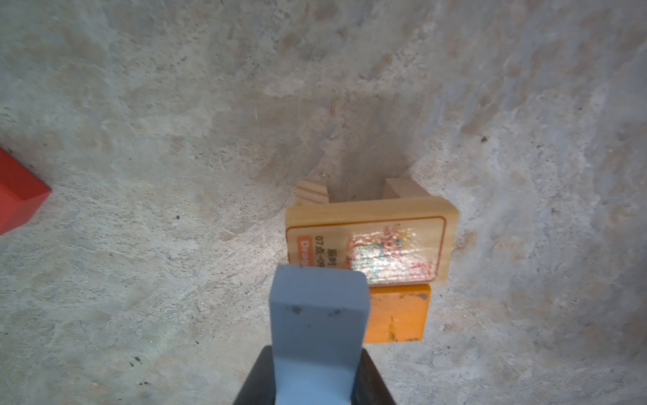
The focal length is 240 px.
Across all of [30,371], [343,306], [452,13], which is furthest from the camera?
[30,371]

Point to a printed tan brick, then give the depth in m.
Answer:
[369, 243], 0.087 m

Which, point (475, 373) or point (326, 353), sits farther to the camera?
point (475, 373)

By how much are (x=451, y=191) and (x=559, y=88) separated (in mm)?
57

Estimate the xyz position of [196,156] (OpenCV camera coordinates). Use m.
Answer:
(-0.062, -0.021, 0.116)

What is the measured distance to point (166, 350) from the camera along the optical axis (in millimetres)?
163

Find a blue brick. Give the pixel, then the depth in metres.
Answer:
(318, 326), 0.070 metres

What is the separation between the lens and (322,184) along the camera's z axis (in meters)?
0.120

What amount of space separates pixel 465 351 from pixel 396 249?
143 mm

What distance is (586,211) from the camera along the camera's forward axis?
5.44 inches

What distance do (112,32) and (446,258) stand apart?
0.154m

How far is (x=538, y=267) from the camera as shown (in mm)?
151

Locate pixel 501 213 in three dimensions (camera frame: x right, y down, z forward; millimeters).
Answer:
(95, 6, 136)

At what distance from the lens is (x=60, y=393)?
17.6 centimetres

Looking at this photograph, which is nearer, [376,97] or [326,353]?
[326,353]

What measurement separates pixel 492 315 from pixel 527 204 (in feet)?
0.244

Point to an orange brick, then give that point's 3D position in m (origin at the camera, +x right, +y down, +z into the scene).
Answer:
(396, 315), at (0.030, 0.044, 0.101)

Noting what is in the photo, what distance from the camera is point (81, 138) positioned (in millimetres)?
110

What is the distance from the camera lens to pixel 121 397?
0.590 feet

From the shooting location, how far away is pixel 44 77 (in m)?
0.101
